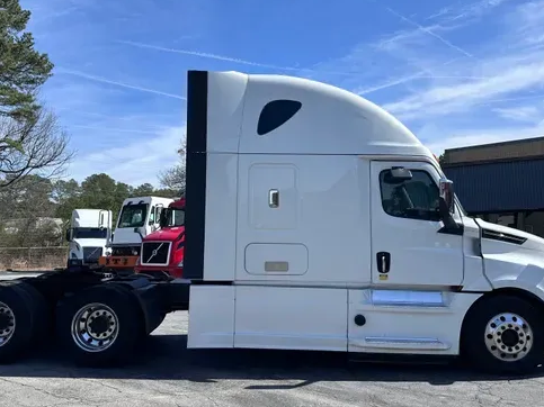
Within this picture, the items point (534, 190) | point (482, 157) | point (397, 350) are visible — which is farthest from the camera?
point (482, 157)

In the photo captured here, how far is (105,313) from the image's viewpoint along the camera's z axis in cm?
737

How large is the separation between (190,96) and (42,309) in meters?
3.57

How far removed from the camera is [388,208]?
7.11 meters

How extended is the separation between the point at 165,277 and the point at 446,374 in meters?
4.33

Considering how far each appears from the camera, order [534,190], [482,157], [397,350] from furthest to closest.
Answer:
[482,157], [534,190], [397,350]

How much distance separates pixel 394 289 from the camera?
706cm

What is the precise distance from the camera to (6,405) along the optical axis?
221 inches

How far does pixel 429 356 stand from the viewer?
740 cm

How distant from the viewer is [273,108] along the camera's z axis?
7228 millimetres

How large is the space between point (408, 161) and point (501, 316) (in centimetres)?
226

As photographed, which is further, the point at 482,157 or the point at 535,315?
the point at 482,157

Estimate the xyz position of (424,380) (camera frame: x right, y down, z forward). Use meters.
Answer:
(1.84, 2.15, 6.81)

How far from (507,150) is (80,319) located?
29.1 m

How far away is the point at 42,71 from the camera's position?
115 feet

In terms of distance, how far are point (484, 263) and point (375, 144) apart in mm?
2024

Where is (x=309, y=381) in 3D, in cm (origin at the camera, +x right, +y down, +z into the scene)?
(45, 215, 672)

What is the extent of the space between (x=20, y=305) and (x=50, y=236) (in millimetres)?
31158

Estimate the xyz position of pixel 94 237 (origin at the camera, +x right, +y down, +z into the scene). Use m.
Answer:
(-7.69, 1.48, 23.88)

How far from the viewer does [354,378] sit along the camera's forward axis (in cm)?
690

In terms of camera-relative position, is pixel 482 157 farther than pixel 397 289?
Yes

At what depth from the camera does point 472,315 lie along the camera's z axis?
704 centimetres

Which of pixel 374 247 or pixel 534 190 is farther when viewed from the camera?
pixel 534 190
